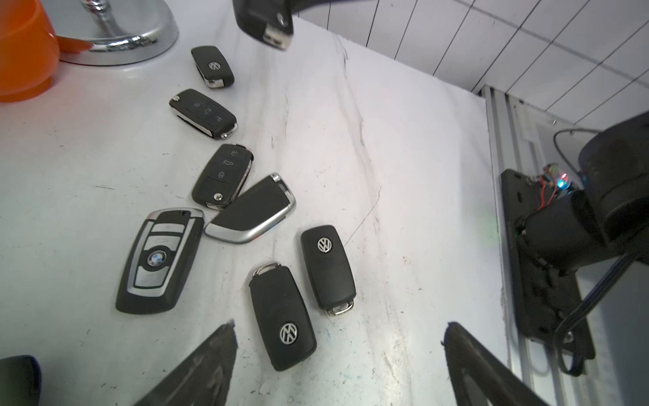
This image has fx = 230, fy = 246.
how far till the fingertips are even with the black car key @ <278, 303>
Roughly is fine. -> ~0.05 metres
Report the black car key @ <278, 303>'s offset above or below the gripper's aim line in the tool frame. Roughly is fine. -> 0.04 metres down
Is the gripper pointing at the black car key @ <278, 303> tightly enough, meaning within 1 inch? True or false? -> false
